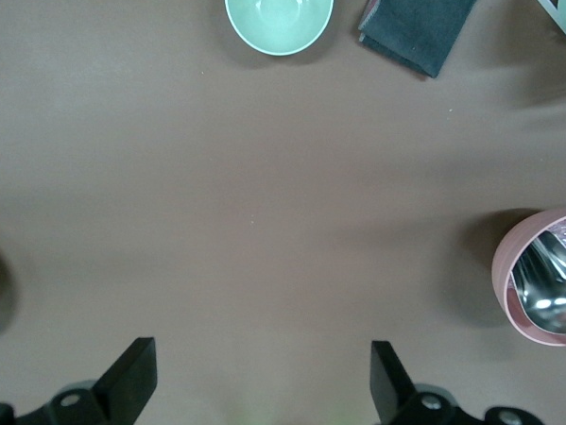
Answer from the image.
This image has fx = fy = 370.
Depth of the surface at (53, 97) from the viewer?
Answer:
48.4cm
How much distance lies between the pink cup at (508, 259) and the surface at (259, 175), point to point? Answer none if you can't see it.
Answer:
35.0cm
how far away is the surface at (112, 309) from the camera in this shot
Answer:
57.6cm
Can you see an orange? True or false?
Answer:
false
